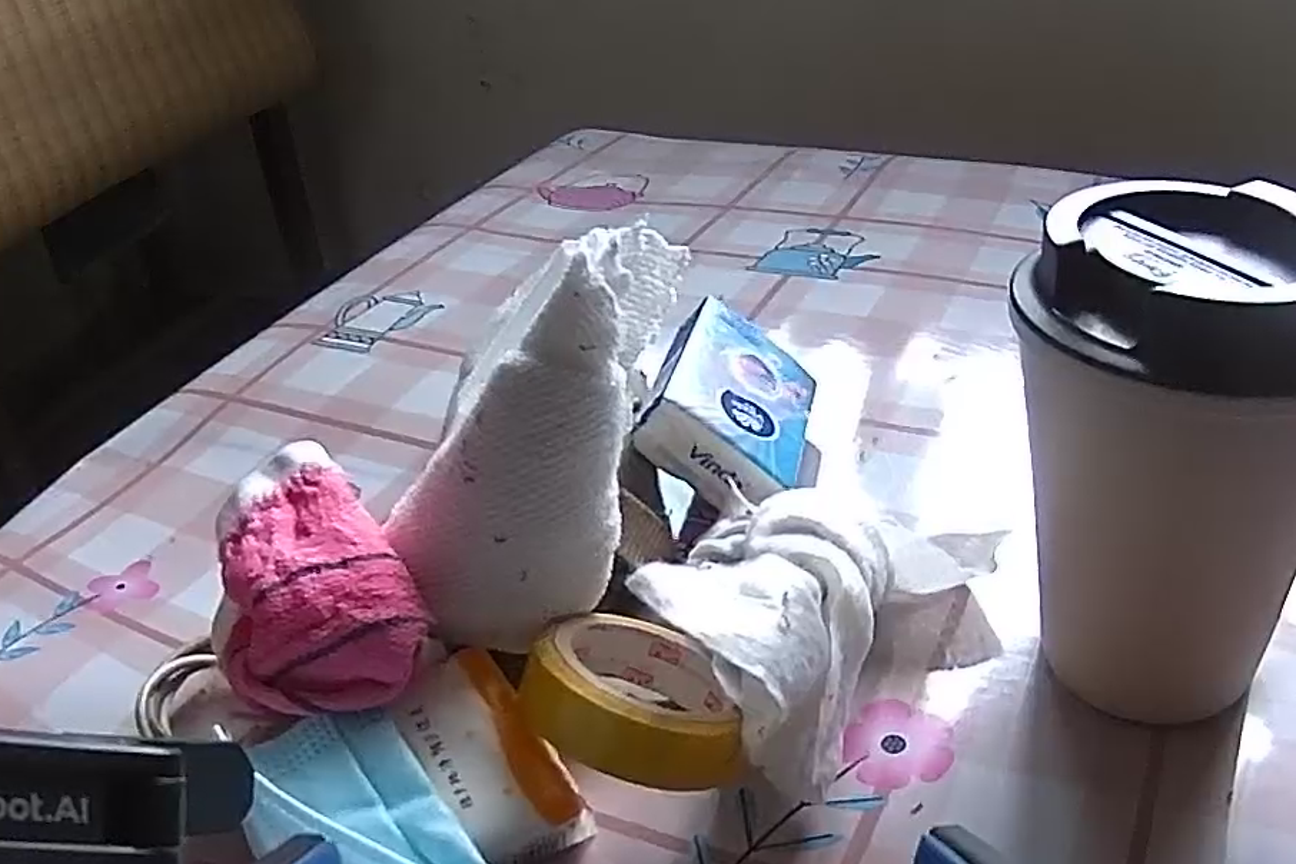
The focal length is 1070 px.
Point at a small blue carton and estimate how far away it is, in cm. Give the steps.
Pixel: (731, 402)
Edges: (661, 365), (802, 460)
Size in the image = √((802 - 661)² + (460 - 365)²) = 170 px
Actual size ≈ 5.4 cm
Distance = focal length × actual size / size in the image = 1070 × 5.4 / 170 = 34.0 cm
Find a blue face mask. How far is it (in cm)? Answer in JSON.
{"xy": [349, 783], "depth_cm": 22.7}
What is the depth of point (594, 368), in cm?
23.9
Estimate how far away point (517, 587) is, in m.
0.257
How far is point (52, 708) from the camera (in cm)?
30.3
